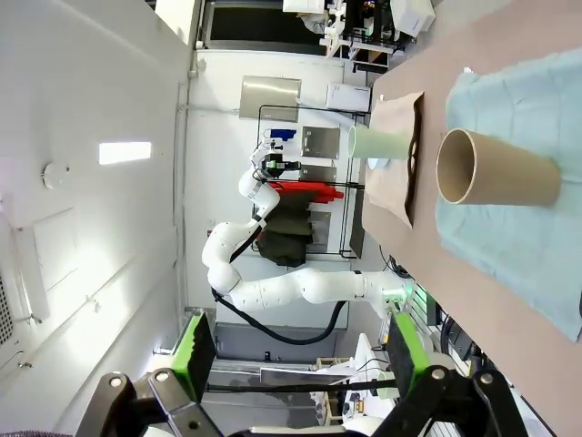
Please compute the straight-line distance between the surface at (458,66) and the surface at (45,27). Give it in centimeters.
198.8 cm
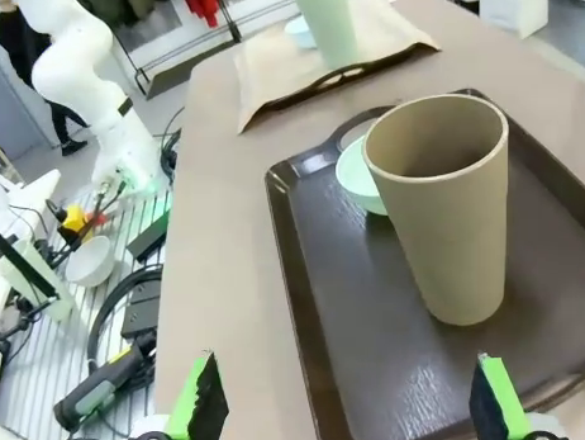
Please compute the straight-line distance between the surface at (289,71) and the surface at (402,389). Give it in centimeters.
62.3 cm
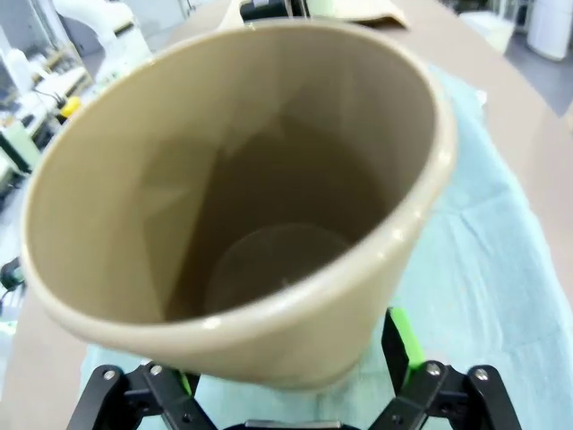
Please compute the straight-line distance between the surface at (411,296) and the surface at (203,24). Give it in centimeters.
68.7 cm
